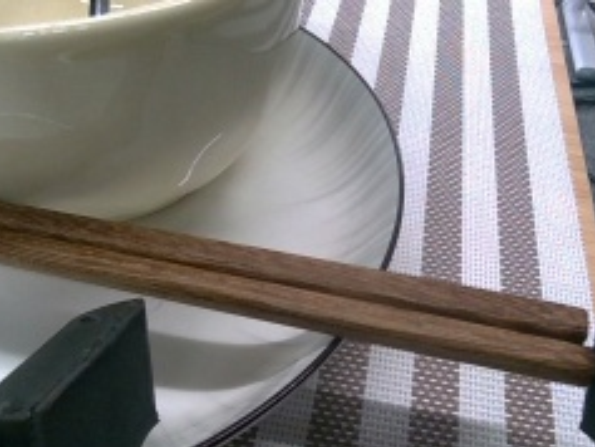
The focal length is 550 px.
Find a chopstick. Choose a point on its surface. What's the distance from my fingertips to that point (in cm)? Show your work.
Where the fingertips would meet: at (363, 332), depth ≈ 11.2 cm
Chopstick: at (438, 320), depth ≈ 8.8 cm
Forward = object depth − fingertip depth = 8.8 − 11.2 = -2.4 cm
Right of the fingertips ≈ 1.0 cm
Down from the fingertips ≈ -0.3 cm
Straight-line distance = √(forward² + right² + down²) = √((-2.4)² + 1.0² + (-0.3)²) = 2.6 cm
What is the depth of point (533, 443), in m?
0.125
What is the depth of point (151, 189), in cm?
12.3
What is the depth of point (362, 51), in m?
0.228
